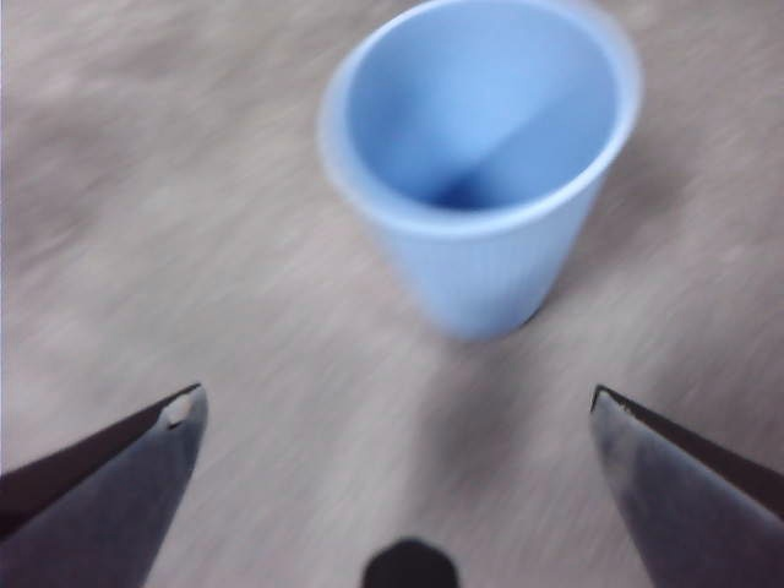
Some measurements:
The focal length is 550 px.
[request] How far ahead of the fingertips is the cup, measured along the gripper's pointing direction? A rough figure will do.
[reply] Roughly 65 mm
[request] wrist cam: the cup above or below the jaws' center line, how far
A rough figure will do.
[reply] Up 60 mm
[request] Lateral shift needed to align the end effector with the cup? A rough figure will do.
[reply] Right 24 mm
